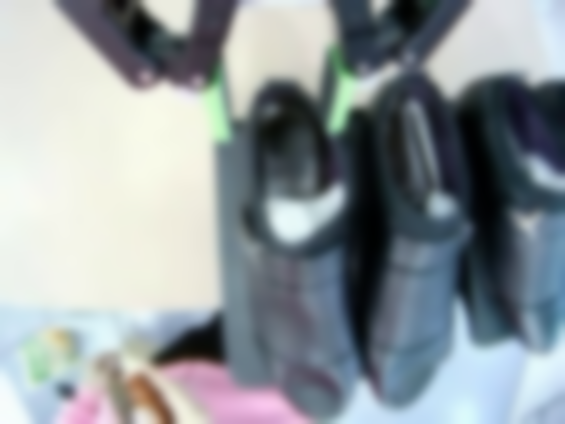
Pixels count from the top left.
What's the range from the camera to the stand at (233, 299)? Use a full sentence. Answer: The estimated depth of the stand at (233, 299) from the camera is 10.8 in.
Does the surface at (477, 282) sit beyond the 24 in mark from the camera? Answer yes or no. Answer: No
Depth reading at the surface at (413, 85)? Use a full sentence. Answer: The distance between the lens and the surface at (413, 85) is 8.5 in.
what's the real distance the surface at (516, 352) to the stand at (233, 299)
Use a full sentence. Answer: The surface at (516, 352) and the stand at (233, 299) are 73.6 in apart.
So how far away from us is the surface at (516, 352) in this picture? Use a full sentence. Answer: In camera coordinates, the surface at (516, 352) has a depth of 52.1 in.
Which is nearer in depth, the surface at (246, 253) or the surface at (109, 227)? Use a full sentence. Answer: Of the surface at (246, 253) and the surface at (109, 227), the camera is closer to the surface at (246, 253).
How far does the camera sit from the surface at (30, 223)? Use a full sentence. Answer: The depth of the surface at (30, 223) is 15.2 in.
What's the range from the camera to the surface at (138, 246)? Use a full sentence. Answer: In this image, the depth of the surface at (138, 246) is roughly 14.9 in.
